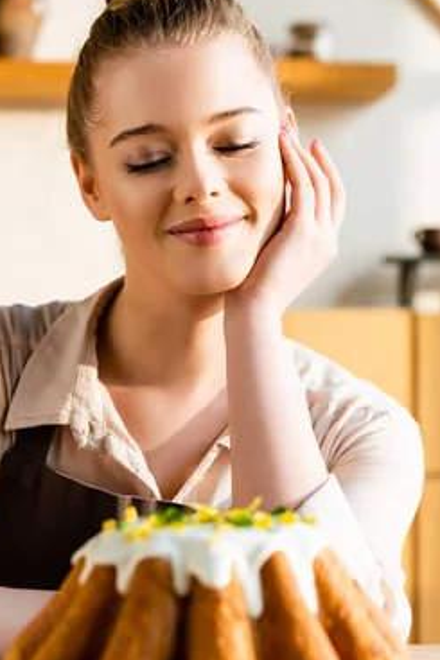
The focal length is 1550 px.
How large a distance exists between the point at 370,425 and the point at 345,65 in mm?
2129

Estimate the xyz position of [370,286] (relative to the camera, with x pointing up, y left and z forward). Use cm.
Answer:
(11, -37, 386)

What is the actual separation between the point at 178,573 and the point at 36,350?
927 millimetres

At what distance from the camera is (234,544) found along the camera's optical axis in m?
0.84

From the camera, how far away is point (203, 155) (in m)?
1.51

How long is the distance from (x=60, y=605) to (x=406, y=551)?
101 inches

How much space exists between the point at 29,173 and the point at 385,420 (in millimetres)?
2236

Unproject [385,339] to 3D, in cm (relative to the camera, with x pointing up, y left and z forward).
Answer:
(-2, -36, 343)

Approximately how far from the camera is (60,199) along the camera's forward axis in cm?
376

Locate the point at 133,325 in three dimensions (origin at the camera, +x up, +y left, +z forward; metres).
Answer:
(0.00, 0.10, 1.72)

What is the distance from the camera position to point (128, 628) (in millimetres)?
818

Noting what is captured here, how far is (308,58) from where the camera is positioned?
369cm

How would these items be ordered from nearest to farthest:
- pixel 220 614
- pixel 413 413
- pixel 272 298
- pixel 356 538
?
pixel 220 614
pixel 356 538
pixel 272 298
pixel 413 413

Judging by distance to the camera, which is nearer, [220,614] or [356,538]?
[220,614]

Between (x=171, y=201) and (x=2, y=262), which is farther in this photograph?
(x=2, y=262)

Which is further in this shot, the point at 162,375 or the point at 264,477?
the point at 162,375

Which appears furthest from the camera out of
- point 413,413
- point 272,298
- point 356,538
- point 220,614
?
point 413,413

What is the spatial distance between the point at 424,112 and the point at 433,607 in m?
1.24

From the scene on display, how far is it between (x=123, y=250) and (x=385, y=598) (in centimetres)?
55

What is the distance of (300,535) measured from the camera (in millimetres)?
870

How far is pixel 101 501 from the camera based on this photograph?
1599 millimetres

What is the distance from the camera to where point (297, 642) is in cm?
81

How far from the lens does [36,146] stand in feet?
12.4
